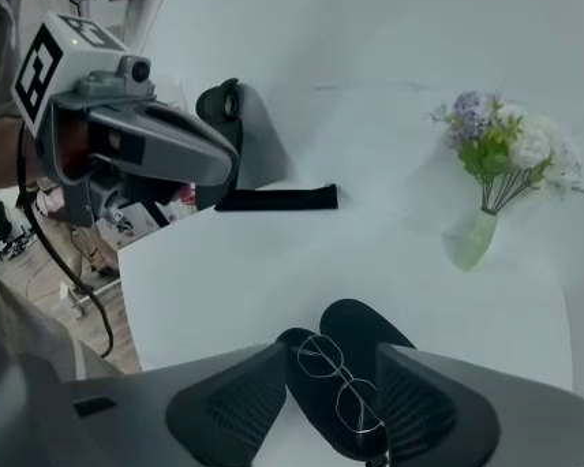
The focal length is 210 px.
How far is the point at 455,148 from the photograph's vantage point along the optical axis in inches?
10.30

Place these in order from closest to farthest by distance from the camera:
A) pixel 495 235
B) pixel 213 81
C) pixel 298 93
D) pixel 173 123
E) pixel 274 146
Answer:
pixel 173 123
pixel 495 235
pixel 298 93
pixel 274 146
pixel 213 81

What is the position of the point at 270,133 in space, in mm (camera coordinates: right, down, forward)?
(-86, -371, 743)

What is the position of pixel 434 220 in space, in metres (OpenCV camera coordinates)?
(0.328, -0.035, 0.407)

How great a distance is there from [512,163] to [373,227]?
32.5 cm

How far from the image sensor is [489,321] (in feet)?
0.70

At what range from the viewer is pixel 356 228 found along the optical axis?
0.46 meters

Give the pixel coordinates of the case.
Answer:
[356, 321]

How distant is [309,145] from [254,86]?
0.35 metres

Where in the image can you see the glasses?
(321, 357)

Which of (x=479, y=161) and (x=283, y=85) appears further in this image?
(x=283, y=85)

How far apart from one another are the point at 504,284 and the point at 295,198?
1.800ft

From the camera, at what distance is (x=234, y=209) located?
0.59m

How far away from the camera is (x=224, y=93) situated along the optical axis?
72.4 cm

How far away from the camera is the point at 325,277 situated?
14.01 inches

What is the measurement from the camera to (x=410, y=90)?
33.9 cm

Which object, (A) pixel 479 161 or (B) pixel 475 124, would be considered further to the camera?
(A) pixel 479 161

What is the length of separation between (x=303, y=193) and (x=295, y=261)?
0.921 feet

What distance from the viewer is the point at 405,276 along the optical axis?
0.33m
